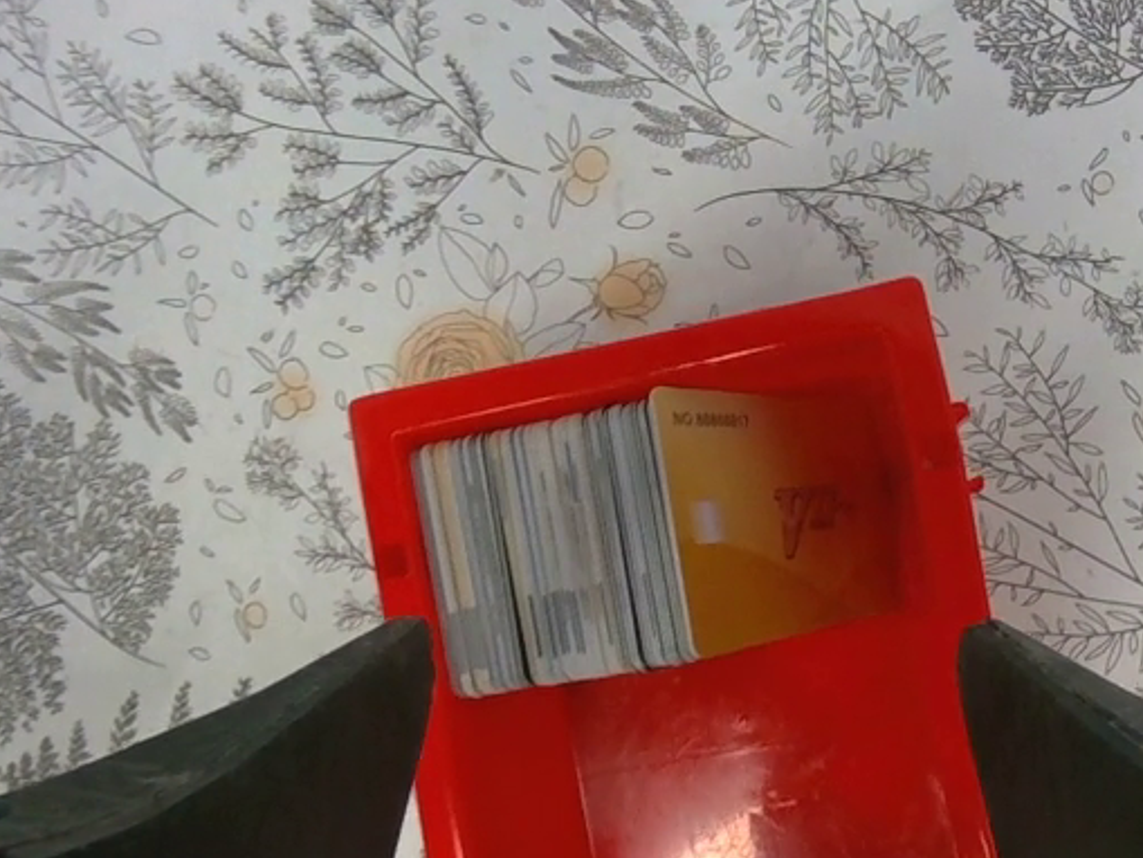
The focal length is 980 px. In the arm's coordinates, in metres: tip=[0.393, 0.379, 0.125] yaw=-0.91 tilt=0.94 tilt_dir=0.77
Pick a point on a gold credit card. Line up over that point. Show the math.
Gold credit card: at (778, 495)
Going straight down, the gripper lands at: (726, 623)
Error right in the picture ≈ 0.009 m
Error up in the picture ≈ 0.027 m
Picture right, in the arm's axes = (cos(yaw), sin(yaw)) = (cos(-0.91), sin(-0.91)) = (0.614, -0.790)
Picture up, in the arm's axes = (-sin(yaw), cos(yaw)) = (0.790, 0.614)
Move = error right · picture right + error up · picture up = 0.009 · (0.614, -0.790) + 0.027 · (0.790, 0.614) = (0.027, 0.009) m
Target = tip + move = (0.393, 0.379) + (0.027, 0.009) = (0.420, 0.388) m
Distance to move = √(0.027² + 0.009²) = 0.028 m
Lined up already (within 0.02 m)? 0.028 ≥ 0.02, so no
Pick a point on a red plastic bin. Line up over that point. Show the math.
Red plastic bin: at (706, 823)
Going straight down, the gripper lands at: (726, 623)
Error right in the picture ≈ -0.014 m
Error up in the picture ≈ -0.057 m
Picture right, in the arm's axes = (cos(yaw), sin(yaw)) = (cos(-0.91), sin(-0.91)) = (0.614, -0.790)
Picture up, in the arm's axes = (-sin(yaw), cos(yaw)) = (0.790, 0.614)
Move = error right · picture right + error up · picture up = -0.014 · (0.614, -0.790) + (-0.057) · (0.790, 0.614) = (-0.054, -0.024) m
Target = tip + move = (0.393, 0.379) + (-0.054, -0.024) = (0.339, 0.355) m
Distance to move = √((-0.054)² + (-0.024)²) = 0.059 m
Lined up already (within 0.02 m)? 0.059 ≥ 0.02, so no
